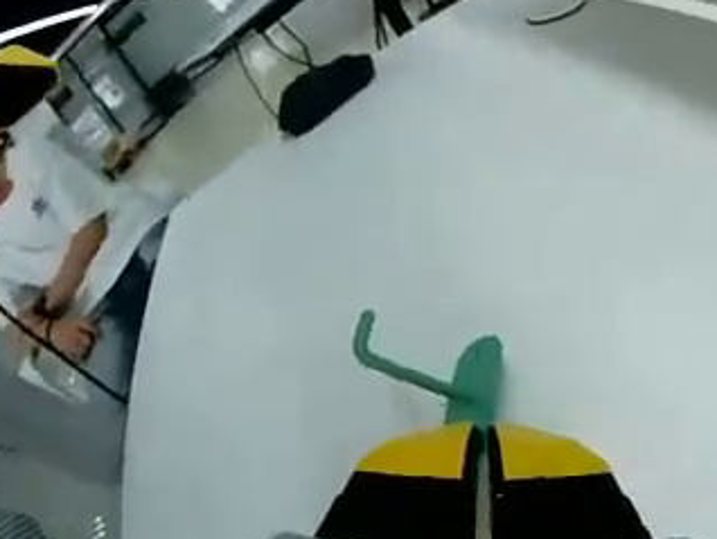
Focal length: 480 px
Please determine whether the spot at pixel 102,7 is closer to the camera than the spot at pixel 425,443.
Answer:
Nope
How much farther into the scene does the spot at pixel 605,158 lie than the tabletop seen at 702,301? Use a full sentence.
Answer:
The front-to-back separation from the tabletop seen at 702,301 back to the spot at pixel 605,158 is 0.059m.
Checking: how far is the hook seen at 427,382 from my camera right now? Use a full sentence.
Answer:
The camera is separated from the hook seen at 427,382 by 0.138m.
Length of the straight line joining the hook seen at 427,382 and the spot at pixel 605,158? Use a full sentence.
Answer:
Between the hook seen at 427,382 and the spot at pixel 605,158, the distance is 0.117m.
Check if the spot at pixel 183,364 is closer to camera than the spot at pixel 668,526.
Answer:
Nope
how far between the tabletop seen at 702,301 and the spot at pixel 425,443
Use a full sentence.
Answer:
The vector from the tabletop seen at 702,301 to the spot at pixel 425,443 has a length of 0.090m.
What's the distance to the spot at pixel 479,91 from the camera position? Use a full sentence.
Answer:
The distance from the camera to the spot at pixel 479,91 is 0.271m.
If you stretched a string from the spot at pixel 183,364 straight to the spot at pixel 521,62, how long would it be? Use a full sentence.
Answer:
The distance of the spot at pixel 183,364 from the spot at pixel 521,62 is about 0.279m.
